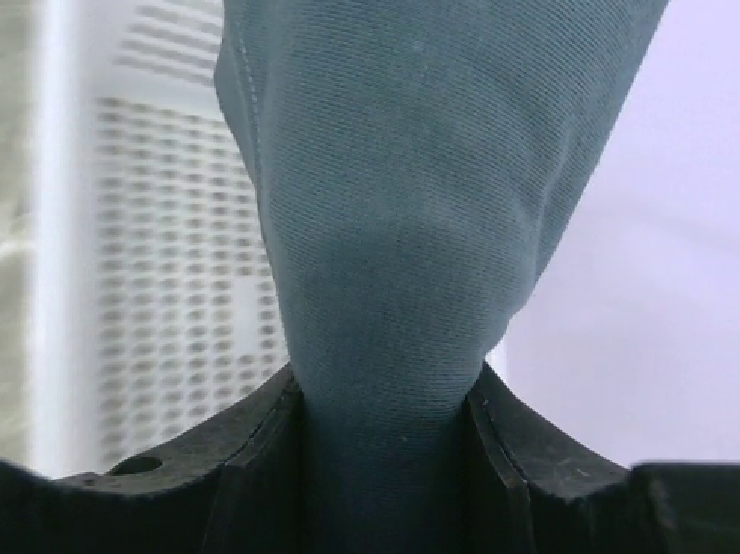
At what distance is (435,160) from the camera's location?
88 millimetres

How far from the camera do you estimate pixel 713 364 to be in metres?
0.32

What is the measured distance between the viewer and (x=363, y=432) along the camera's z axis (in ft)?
0.33

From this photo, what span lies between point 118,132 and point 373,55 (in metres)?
0.31

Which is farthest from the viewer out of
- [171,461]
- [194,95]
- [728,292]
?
[194,95]

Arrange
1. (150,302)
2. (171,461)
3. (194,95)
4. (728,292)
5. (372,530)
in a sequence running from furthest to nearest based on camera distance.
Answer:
(194,95) > (150,302) > (728,292) > (372,530) > (171,461)

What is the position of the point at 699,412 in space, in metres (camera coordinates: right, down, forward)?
(0.187, 0.077, 0.321)

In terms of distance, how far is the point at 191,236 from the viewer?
37.3 centimetres

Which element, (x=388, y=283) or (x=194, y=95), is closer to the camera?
(x=388, y=283)

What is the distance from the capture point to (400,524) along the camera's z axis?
0.11 meters

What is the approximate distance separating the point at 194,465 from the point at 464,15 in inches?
2.81

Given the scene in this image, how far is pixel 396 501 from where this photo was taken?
10.5 centimetres

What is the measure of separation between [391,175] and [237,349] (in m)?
0.31

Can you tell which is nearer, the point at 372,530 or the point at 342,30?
the point at 342,30

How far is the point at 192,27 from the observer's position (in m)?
0.34

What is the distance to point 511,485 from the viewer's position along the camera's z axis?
6.5 centimetres

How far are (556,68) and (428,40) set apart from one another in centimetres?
2.0

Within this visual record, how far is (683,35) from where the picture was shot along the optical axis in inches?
13.38

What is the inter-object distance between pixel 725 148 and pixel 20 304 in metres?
0.39

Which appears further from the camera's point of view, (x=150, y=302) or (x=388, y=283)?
(x=150, y=302)

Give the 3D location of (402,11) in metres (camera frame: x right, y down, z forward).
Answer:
(0.005, -0.038, 0.084)

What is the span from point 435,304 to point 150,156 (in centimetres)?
31.4

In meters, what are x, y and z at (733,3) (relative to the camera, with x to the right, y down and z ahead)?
(0.204, -0.154, 0.318)
